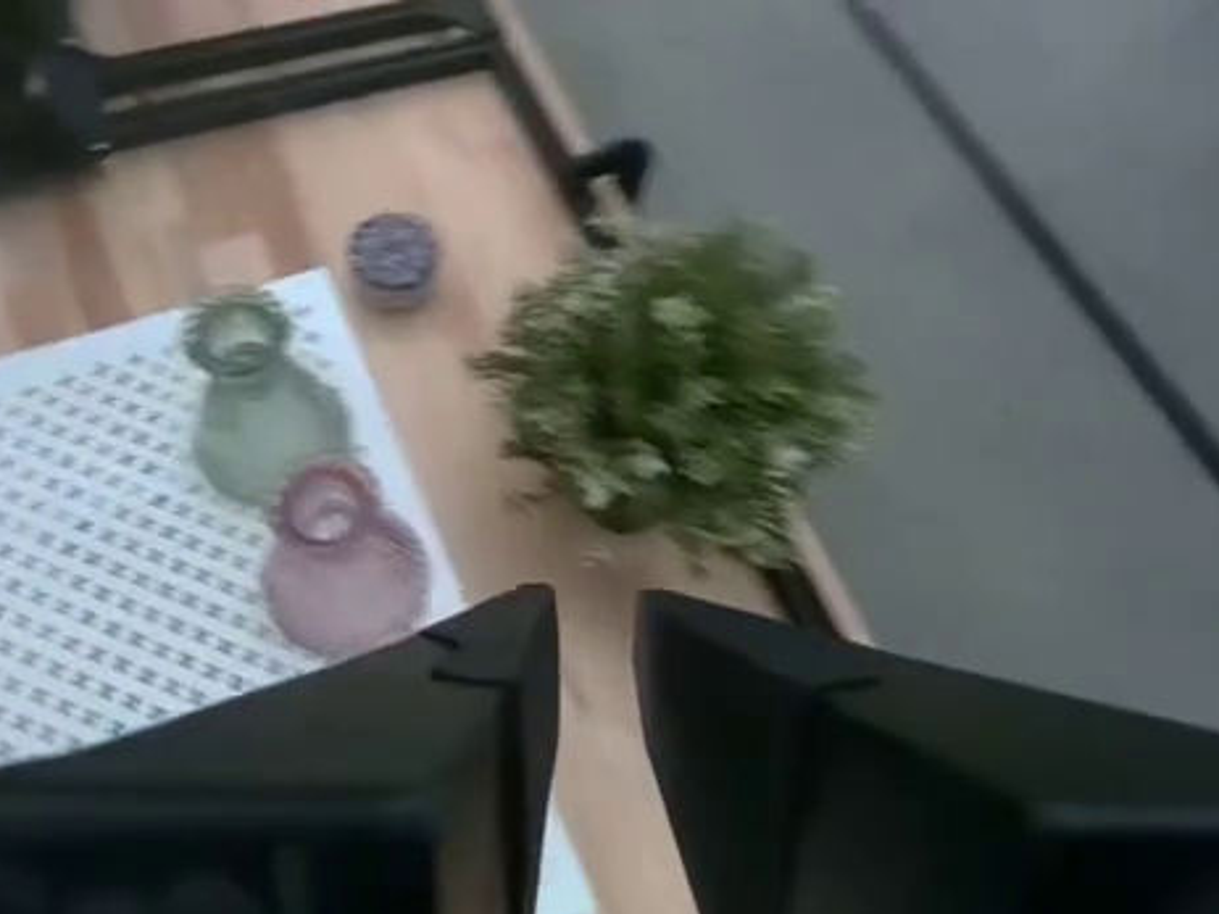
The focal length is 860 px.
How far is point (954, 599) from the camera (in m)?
1.45
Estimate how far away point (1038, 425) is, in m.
1.62
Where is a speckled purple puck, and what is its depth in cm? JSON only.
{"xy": [390, 248], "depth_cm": 58.2}
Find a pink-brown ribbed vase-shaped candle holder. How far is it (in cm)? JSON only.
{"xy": [367, 575], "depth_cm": 33.6}
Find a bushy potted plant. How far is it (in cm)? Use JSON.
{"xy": [670, 372], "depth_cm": 38.4}
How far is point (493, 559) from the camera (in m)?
0.54
